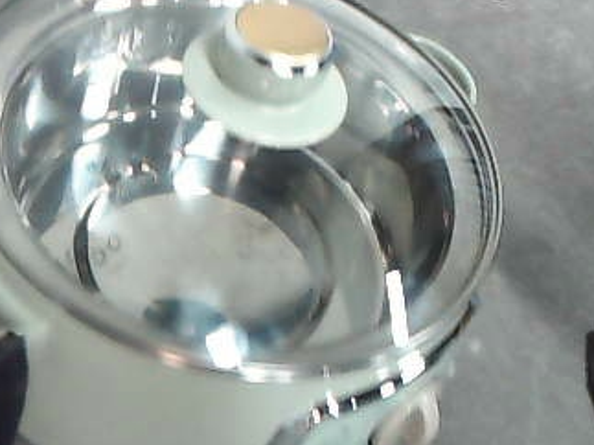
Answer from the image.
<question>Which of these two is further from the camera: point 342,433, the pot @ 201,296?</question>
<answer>pot @ 201,296</answer>
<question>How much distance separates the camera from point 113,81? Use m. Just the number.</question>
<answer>0.424</answer>
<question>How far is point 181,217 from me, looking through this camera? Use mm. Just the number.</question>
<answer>482</answer>
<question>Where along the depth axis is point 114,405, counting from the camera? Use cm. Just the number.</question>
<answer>31.7</answer>
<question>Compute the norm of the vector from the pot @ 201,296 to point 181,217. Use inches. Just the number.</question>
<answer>2.2</answer>
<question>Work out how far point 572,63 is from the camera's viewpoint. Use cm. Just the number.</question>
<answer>70.9</answer>
